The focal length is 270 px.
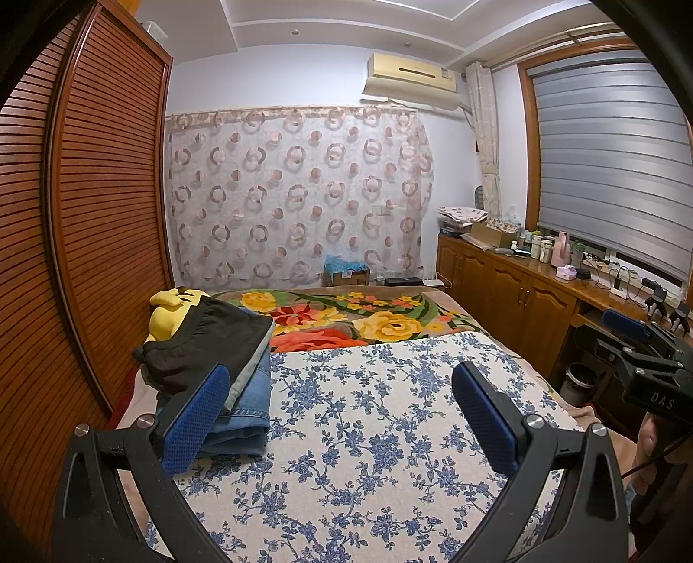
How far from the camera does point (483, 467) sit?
0.27 m

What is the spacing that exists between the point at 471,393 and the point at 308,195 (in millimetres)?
2075

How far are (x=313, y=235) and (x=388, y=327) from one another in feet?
3.92

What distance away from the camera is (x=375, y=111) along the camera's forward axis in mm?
1809

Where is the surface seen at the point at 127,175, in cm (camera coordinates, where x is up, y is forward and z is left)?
(44.5, 69.8, 79.7)

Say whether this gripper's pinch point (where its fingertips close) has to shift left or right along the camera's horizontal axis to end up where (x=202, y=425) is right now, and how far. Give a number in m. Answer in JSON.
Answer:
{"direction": "left", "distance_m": 0.051}

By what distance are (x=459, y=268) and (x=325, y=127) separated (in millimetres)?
1537

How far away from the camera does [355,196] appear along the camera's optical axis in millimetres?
2040

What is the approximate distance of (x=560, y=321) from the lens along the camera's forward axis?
107.8 cm

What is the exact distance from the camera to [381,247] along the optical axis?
220.1 centimetres

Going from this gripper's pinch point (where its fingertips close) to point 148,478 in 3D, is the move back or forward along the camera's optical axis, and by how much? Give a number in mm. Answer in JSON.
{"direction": "back", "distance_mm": 89}

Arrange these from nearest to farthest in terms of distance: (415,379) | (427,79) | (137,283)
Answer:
1. (415,379)
2. (137,283)
3. (427,79)

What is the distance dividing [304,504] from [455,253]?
6.960 feet

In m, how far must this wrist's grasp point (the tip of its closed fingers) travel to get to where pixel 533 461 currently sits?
0.10

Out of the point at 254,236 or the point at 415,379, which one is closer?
the point at 415,379

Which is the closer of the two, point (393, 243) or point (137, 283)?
point (137, 283)

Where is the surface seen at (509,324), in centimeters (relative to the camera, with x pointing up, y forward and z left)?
(-20.0, 148.9, -109.8)

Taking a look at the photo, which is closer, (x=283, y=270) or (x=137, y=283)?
(x=137, y=283)

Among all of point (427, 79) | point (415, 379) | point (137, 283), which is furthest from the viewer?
point (427, 79)

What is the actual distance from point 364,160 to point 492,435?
85.94 inches

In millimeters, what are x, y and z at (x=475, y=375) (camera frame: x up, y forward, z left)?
(-32, 93, -54)

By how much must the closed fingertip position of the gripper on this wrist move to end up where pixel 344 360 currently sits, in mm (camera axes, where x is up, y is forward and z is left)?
(-95, 377, -9)

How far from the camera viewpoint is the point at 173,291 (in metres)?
1.03

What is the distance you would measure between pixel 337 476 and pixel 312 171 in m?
2.03

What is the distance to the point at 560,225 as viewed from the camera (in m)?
1.38

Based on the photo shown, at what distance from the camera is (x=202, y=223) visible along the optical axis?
191.0cm

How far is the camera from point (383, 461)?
298 millimetres
